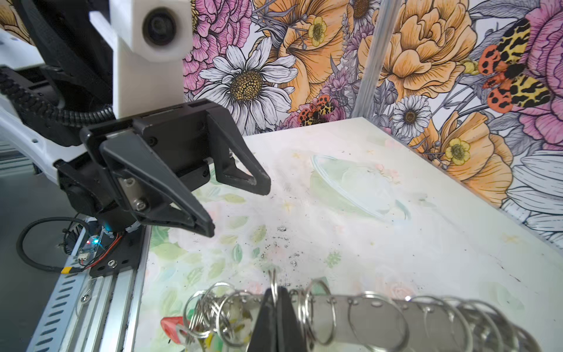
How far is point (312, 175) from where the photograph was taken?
50.4 cm

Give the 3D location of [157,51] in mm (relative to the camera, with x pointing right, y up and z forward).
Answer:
(-70, 75, 117)

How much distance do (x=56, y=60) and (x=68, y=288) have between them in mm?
327

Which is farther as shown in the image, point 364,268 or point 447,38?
point 447,38

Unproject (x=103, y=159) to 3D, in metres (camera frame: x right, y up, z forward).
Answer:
(-0.105, 0.016, 0.121)

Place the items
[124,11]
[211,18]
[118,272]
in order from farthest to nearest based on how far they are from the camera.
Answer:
[211,18], [118,272], [124,11]

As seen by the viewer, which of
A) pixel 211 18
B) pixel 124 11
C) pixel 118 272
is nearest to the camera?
pixel 124 11

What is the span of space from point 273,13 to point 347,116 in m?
0.443

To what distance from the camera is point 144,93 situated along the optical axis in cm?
13.6

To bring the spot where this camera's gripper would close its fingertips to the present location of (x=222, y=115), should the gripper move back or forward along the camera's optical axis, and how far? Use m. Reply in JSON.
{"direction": "forward", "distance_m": 0.075}

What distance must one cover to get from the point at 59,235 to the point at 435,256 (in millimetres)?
701

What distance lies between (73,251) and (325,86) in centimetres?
77.4

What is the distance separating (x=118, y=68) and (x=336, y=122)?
2.277 ft

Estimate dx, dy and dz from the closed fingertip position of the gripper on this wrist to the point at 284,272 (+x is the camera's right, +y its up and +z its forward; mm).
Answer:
(16, -84, 234)

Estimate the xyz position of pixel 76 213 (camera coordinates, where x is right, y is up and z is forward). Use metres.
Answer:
(-0.420, -0.054, 0.414)

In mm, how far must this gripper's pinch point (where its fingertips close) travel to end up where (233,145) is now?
108

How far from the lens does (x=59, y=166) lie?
268 millimetres

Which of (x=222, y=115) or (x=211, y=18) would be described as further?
(x=211, y=18)

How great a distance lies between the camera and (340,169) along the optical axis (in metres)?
0.526

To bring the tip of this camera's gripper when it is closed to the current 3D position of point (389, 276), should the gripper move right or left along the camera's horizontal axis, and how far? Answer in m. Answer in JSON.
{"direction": "right", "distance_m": 0.188}

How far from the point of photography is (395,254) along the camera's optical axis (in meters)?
0.352

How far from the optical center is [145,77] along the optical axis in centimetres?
12.9

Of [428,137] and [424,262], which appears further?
[428,137]

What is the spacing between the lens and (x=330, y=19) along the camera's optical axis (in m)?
0.574

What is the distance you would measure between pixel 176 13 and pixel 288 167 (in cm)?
42.7

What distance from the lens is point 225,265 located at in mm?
337

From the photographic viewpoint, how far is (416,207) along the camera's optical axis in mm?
432
